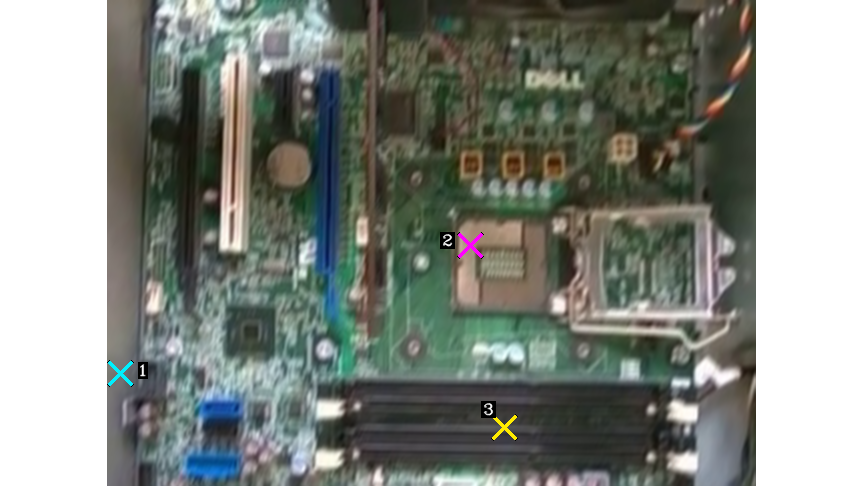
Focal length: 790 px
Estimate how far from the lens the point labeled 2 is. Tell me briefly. Somewhere near 35.1 cm.
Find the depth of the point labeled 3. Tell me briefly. Maybe 34.1 cm.
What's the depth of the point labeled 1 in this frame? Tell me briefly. 32.8 cm.
